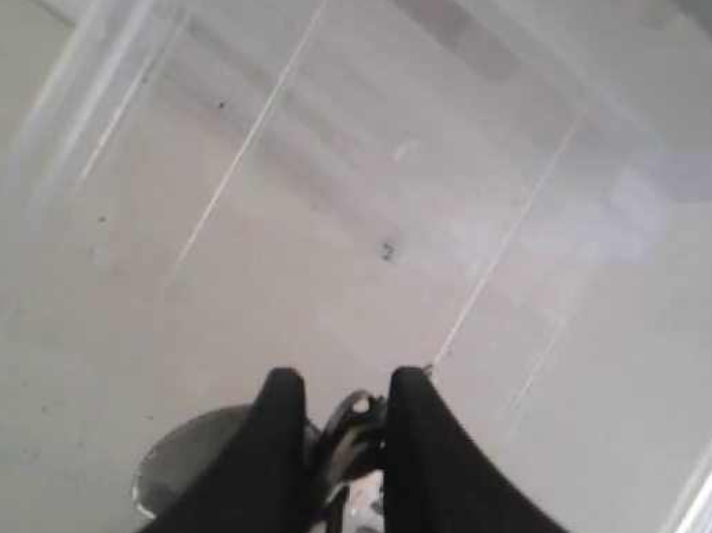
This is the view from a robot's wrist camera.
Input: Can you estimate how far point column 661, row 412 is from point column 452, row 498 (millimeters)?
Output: Somewhere around 352 millimetres.
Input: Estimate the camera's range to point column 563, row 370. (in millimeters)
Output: I'd estimate 365 millimetres.
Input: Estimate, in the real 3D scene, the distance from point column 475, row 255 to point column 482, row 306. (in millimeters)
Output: The distance is about 26 millimetres.
